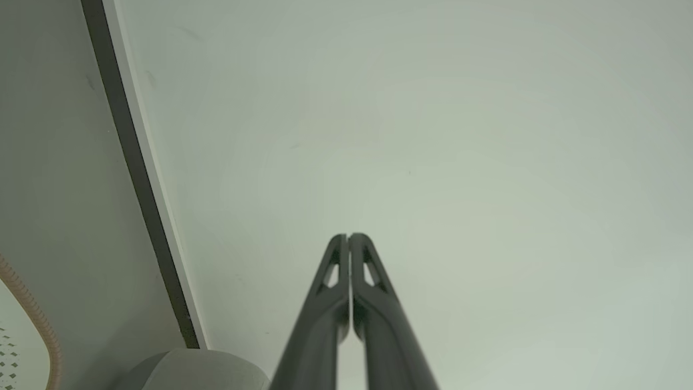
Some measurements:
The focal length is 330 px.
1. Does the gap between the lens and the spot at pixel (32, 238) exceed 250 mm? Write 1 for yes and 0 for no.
1
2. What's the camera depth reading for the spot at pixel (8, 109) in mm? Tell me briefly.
448 mm or so.
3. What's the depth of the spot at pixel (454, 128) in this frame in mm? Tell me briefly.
Roughly 648 mm from the viewpoint.
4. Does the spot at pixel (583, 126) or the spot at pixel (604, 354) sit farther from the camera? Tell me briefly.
I'd go with the spot at pixel (604, 354).
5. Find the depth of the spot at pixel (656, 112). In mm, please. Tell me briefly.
613 mm from the camera.
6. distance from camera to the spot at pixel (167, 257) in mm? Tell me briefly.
That's 795 mm.
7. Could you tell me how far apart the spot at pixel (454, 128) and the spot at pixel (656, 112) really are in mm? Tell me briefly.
Best guess: 384 mm.
